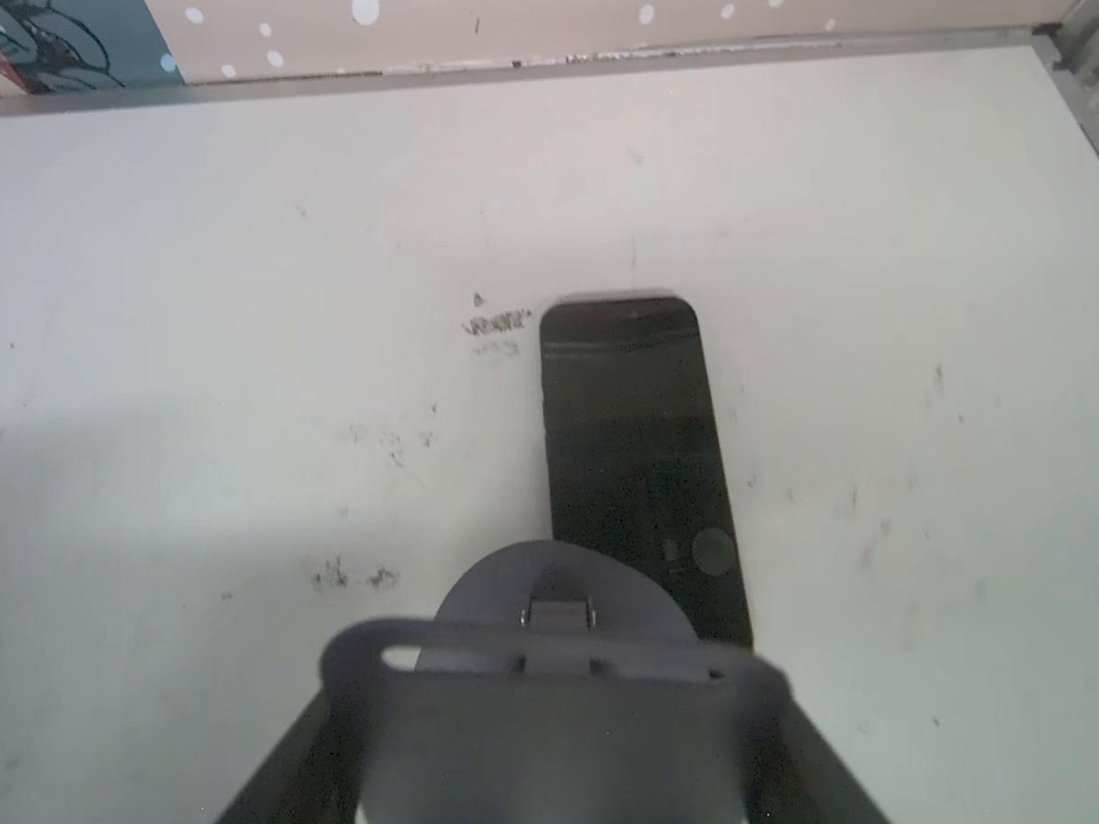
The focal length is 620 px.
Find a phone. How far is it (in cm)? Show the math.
Position in the image: (633, 448)
Edges: (551, 491), (723, 465)
Apparent size = sqrt((723 - 551)^2 + (491 - 465)^2) = 174 px
True size: about 7.2 cm
Depth = focal length * true size / apparent size = 620 * 7.2 / 174 = 25.7 cm
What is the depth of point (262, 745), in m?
0.214
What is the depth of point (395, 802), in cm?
9.1
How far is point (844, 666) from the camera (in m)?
0.230
